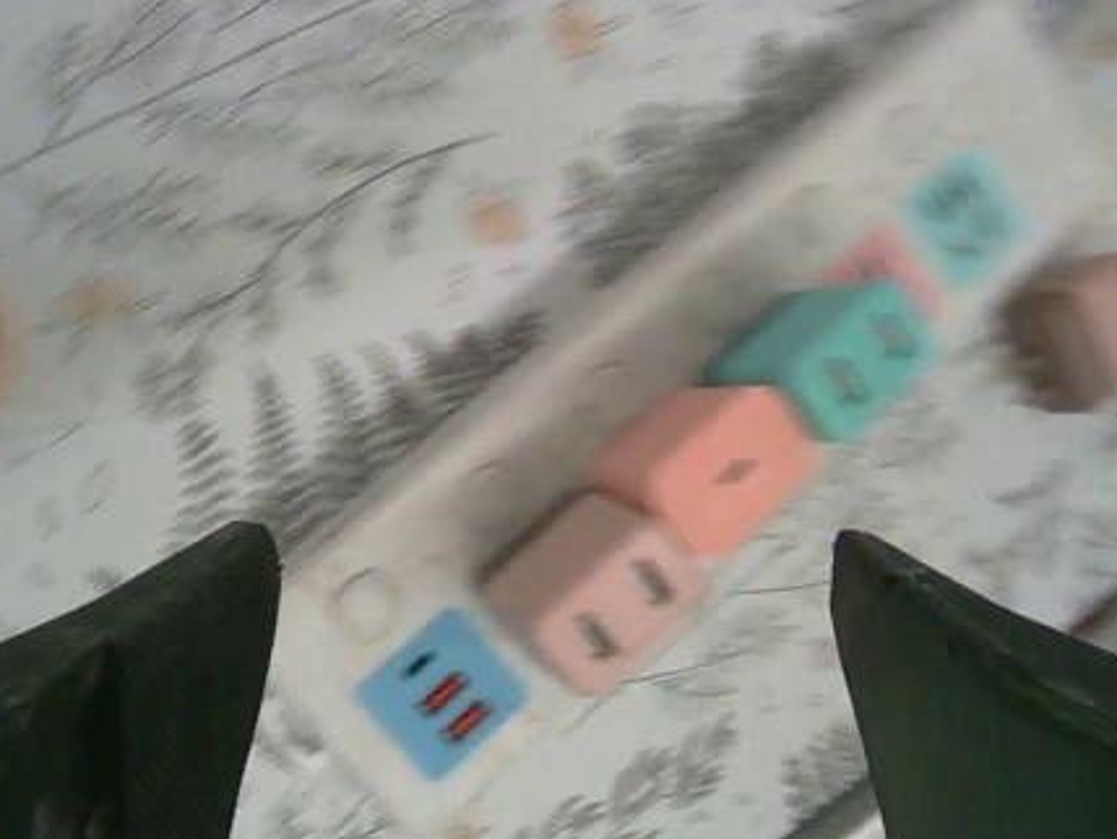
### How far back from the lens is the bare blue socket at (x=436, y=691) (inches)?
10.4

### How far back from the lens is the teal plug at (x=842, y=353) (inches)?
9.7

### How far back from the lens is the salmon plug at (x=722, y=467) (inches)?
9.5

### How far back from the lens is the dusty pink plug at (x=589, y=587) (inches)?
8.9

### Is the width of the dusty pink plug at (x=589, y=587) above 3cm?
Yes

